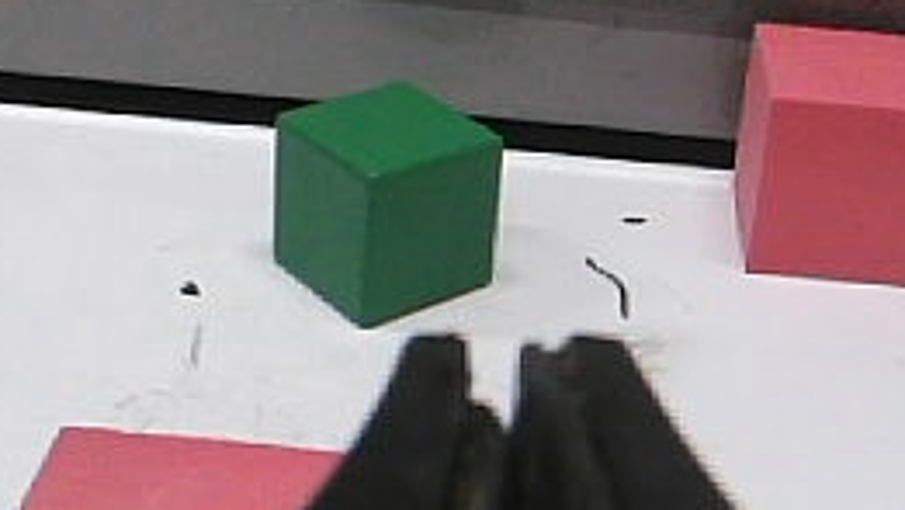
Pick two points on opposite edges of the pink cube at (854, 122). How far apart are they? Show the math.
Real span ≈ 8.0 cm
Opposite edges: (840, 279), (863, 34)
Span in the image = √((863 - 840)² + (279 - 34)²) = 246 px
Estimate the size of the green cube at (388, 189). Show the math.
Real span ≈ 6.8 cm
Opposite edges: (388, 88), (388, 317)
Span in the image = 317 - 88 = 229 px
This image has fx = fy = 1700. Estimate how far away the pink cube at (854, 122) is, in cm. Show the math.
Distance from the camera = focal length · real span / span in the image = 1700 · 8.0 / 246 = 55.3 cm
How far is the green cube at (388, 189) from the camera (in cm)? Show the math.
Distance from the camera = focal length · real span / span in the image = 1700 · 6.8 / 229 = 50.5 cm
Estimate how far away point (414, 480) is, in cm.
9.8
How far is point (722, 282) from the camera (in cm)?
52.2
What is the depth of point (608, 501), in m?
0.10
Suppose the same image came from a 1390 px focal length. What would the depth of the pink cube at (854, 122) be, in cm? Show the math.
Distance from the camera = focal length · real span / span in the image = 1390 · 8.0 / 246 = 45.2 cm
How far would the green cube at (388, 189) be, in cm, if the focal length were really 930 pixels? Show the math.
Distance from the camera = focal length · real span / span in the image = 930 · 6.8 / 229 = 27.6 cm
